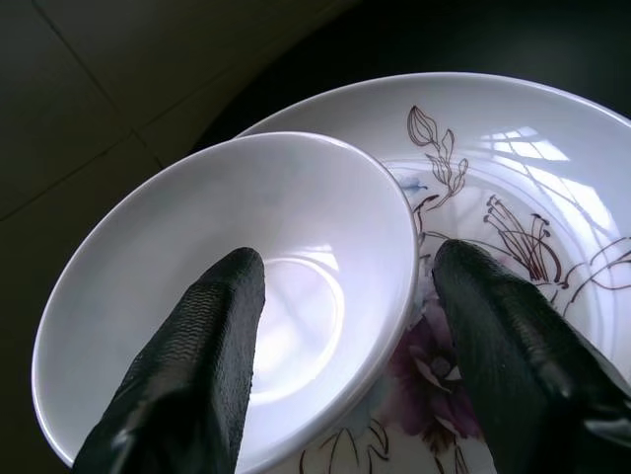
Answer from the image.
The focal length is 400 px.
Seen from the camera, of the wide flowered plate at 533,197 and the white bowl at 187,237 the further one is the white bowl.
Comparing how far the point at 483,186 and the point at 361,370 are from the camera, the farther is the point at 483,186.
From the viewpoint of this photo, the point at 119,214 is 15.8 cm away.
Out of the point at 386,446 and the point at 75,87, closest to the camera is the point at 386,446.
